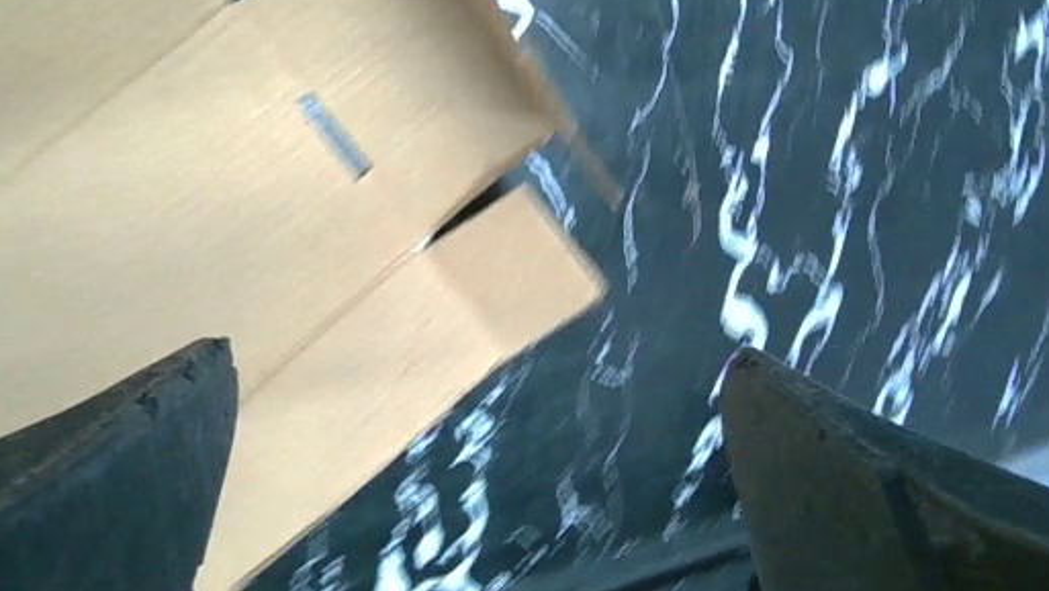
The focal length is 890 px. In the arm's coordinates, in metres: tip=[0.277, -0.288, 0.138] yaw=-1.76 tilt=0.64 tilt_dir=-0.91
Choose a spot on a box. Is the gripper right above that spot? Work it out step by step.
Box: pixel (86, 107)
Where the gripper would land: (293, 167)
Gap right in the picture ≈ -0.050 m
Gap up in the picture ≈ 0.022 m
Picture right, in the arm's axes = (cos(yaw), sin(yaw)) = (cos(-1.76), sin(-1.76)) = (-0.188, -0.982)
Picture up, in the arm's axes = (-sin(yaw), cos(yaw)) = (0.982, -0.188)
Move = gap right × picture right + gap up × picture up = -0.050 × (-0.188, -0.982) + 0.022 × (0.982, -0.188) = (0.031, 0.045) m
New position = tip + move = (0.277, -0.288) + (0.031, 0.045) = (0.308, -0.243) m
Distance to move = √(0.031² + 0.045²) = 0.055 m
Lined up (within 0.02 m)? 0.055 ≥ 0.02, so no
